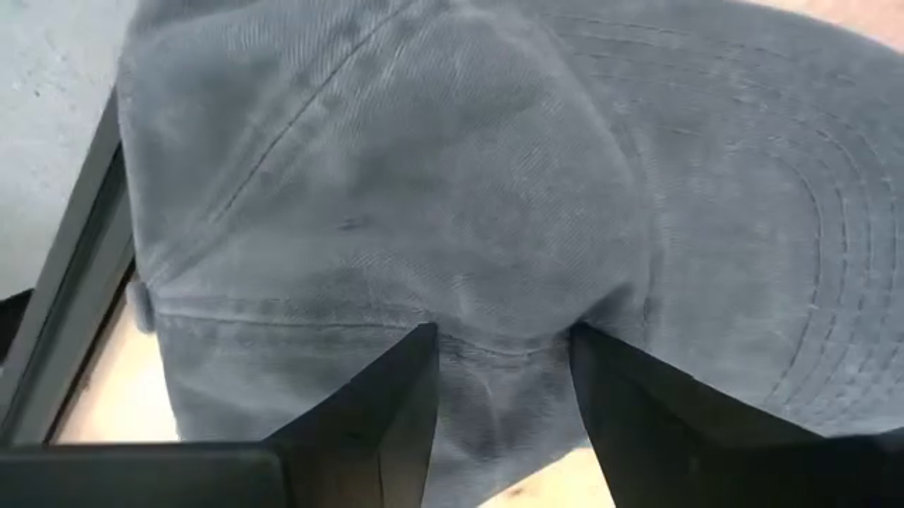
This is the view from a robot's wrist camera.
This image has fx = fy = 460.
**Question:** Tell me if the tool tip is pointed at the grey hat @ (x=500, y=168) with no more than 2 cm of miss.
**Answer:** no

